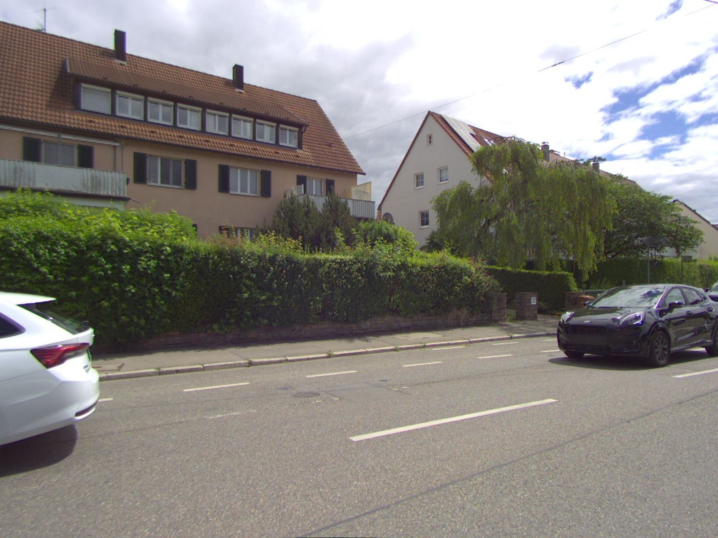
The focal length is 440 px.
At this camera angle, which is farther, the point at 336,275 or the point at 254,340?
the point at 336,275

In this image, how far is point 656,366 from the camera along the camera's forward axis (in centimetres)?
797

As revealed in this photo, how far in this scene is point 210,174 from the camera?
67.6ft

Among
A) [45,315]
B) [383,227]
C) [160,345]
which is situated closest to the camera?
[45,315]

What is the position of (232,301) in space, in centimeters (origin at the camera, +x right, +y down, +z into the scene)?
(-296, 72, 1017)

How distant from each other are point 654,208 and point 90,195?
27.1 meters

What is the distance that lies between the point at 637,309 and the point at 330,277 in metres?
6.73

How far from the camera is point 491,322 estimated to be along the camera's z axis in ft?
50.0

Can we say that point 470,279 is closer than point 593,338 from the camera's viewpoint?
No

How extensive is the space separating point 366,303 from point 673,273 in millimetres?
23464

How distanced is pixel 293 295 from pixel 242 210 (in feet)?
38.5

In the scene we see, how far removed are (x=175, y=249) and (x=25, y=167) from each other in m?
9.35

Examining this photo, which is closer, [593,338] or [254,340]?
[593,338]

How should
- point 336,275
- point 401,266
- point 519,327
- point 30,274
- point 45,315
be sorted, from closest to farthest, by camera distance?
1. point 45,315
2. point 30,274
3. point 336,275
4. point 401,266
5. point 519,327

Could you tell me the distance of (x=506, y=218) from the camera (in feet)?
52.5

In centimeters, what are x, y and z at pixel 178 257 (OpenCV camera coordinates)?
(-390, -25, 937)

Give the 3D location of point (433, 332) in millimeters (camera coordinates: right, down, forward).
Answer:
(2098, 1737, 12573)

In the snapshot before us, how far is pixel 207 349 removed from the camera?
9370 millimetres

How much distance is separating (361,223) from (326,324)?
8030 millimetres

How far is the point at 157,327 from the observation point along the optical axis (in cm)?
921

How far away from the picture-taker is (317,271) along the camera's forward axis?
11328 millimetres

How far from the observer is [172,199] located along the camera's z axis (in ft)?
64.2

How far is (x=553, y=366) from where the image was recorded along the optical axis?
8.04 meters
